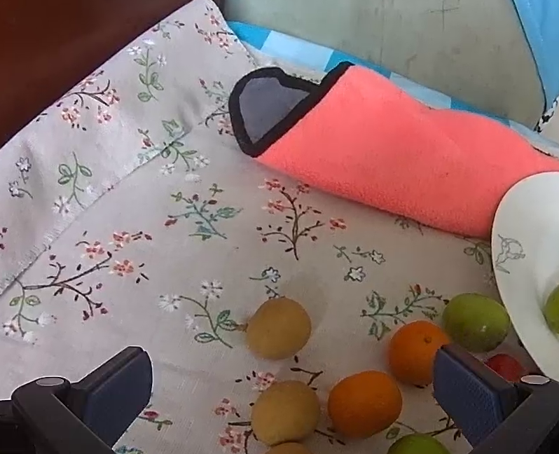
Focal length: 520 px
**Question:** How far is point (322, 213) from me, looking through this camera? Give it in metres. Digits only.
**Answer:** 0.307

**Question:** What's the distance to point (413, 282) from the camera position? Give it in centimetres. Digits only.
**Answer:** 28.3

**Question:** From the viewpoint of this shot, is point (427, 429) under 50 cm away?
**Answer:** Yes.

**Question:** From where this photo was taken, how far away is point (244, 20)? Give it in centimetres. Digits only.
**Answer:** 48.1

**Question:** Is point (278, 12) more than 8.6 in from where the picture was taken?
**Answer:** Yes.

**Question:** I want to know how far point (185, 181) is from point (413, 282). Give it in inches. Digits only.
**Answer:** 5.7

